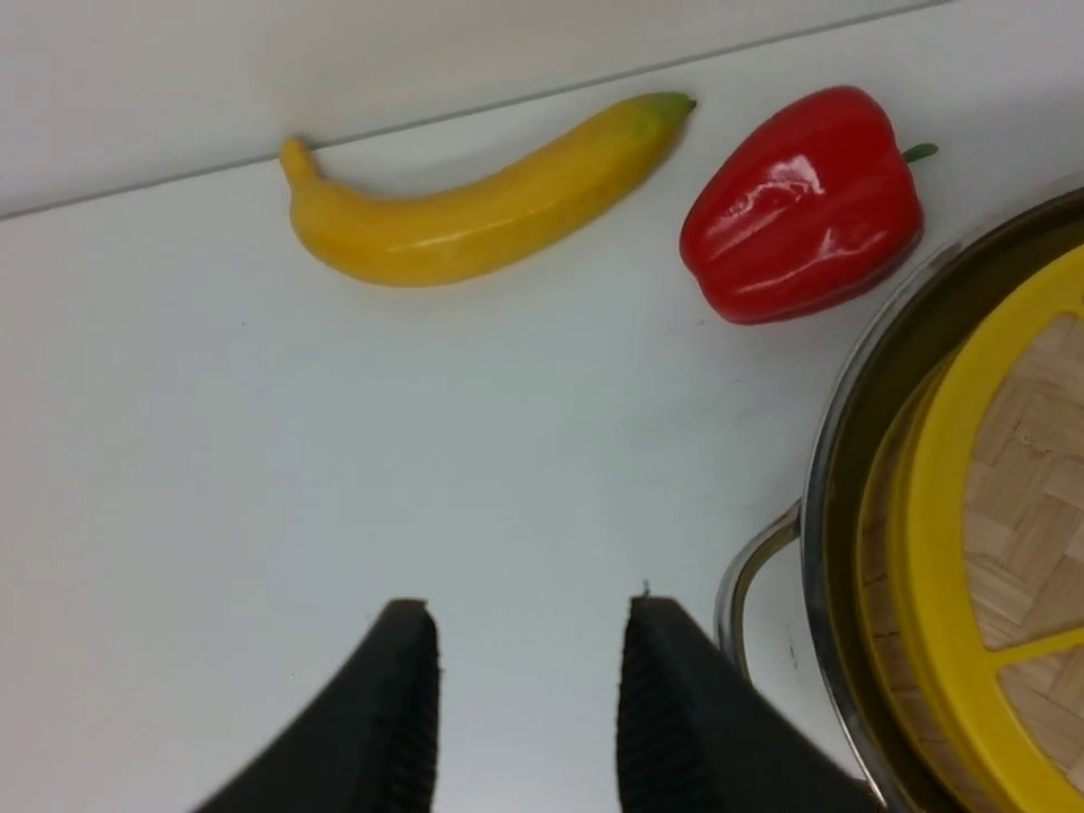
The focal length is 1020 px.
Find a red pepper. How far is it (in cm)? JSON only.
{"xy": [804, 218], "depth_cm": 37.7}
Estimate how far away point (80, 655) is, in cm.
44.0
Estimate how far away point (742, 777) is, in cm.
7.9
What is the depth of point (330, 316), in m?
0.464
